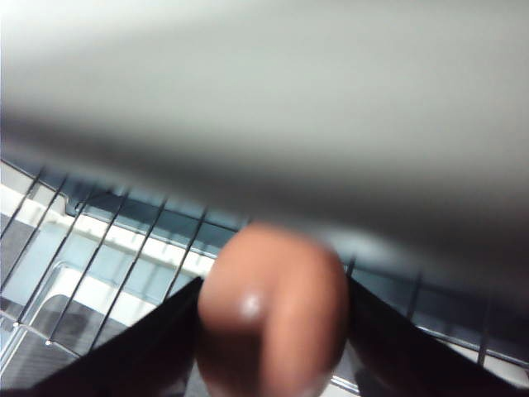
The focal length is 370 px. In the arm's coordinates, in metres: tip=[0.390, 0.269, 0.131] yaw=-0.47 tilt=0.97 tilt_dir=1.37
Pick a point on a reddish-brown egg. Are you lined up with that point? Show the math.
Reddish-brown egg: at (273, 301)
Spot straight below the gripper: (274, 286)
Error right in the image ≈ 0.012 m
Error up in the image ≈ -0.014 m
Image right, in the arm's axes = (cos(yaw), sin(yaw)) = (cos(-0.47), sin(-0.47)) = (0.892, -0.453)
Image up, in the arm's axes = (-sin(yaw), cos(yaw)) = (0.453, 0.892)
Move = error right × image right + error up × image up = 0.012 × (0.892, -0.453) + (-0.014) × (0.453, 0.892) = (0.004, -0.018) m
Goal = tip + move = (0.390, 0.269) + (0.004, -0.018) = (0.394, 0.251) m
Distance to move = √(0.004² + (-0.018)²) = 0.018 m
Lined up (within 0.02 m)? 0.018 < 0.02, so yes
